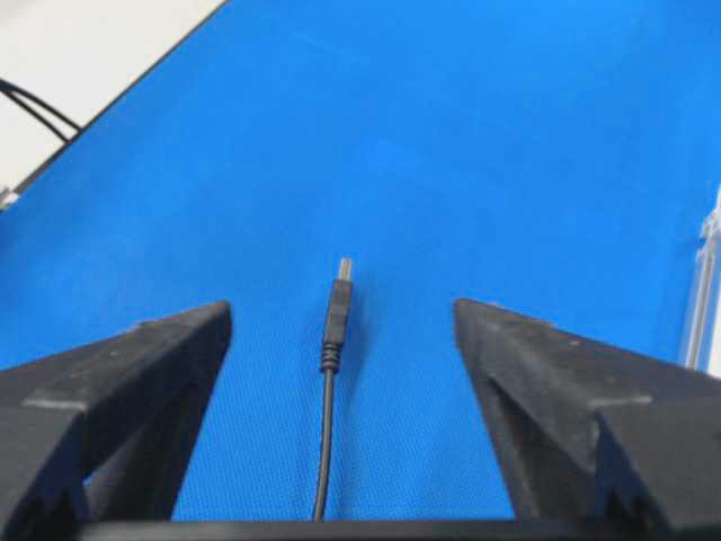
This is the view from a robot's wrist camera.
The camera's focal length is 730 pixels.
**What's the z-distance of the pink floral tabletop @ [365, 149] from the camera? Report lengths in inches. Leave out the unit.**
not in this picture

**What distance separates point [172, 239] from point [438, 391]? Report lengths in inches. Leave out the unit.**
4.6

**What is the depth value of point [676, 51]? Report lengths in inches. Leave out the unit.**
15.8

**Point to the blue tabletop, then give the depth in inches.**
[451, 135], 13.4 inches

